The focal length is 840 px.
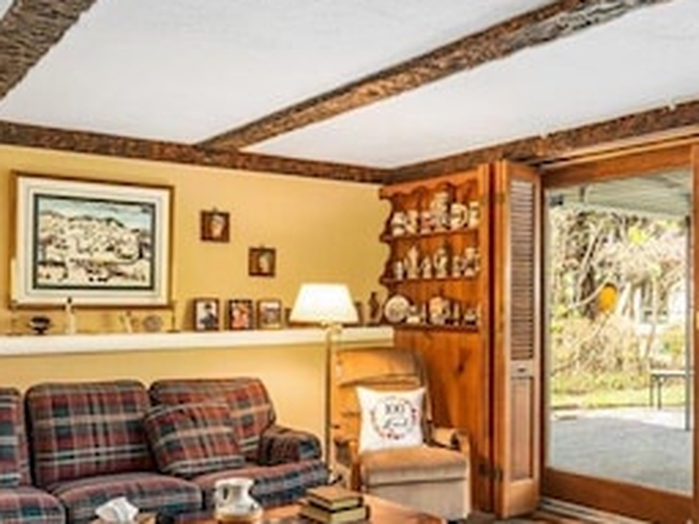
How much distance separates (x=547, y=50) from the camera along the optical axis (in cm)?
338

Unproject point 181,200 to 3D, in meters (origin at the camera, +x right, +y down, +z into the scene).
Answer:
(-1.05, -0.38, 5.47)

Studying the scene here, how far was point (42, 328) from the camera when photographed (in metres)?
4.91

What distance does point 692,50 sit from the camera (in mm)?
3303

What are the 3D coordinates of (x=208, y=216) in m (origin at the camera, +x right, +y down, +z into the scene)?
(-0.89, -0.28, 5.55)

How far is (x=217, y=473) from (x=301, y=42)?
2218 millimetres

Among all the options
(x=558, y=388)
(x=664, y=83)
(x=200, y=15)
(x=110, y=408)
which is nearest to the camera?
(x=200, y=15)

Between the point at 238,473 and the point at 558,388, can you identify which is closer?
the point at 238,473

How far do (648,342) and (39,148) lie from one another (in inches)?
148

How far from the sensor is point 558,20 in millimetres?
2896

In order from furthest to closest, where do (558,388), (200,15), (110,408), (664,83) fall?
(558,388) → (110,408) → (664,83) → (200,15)

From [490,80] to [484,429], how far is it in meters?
2.37

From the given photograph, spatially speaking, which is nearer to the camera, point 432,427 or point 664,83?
point 664,83

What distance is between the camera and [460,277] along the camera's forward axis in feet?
18.5

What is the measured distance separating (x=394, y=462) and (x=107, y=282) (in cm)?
202

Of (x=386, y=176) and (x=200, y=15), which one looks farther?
(x=386, y=176)

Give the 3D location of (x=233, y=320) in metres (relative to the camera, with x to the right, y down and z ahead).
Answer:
(-0.74, 0.39, 5.59)

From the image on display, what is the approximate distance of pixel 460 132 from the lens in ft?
16.4

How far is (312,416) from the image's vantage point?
5.84 metres

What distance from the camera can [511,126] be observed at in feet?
15.8

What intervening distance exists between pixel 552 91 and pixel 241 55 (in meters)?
1.49

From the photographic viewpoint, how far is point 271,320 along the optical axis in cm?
573

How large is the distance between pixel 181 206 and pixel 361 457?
1.98 metres
